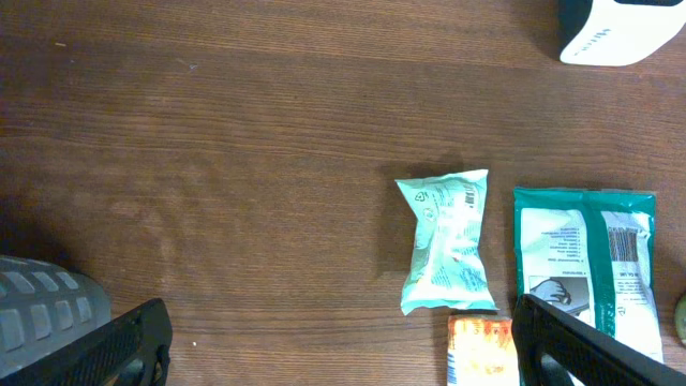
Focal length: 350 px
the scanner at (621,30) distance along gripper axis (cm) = 27.5
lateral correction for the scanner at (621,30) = right
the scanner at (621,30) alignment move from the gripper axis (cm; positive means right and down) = [25.2, -6.8]
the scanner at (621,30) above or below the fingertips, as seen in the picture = above
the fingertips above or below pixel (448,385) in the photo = above
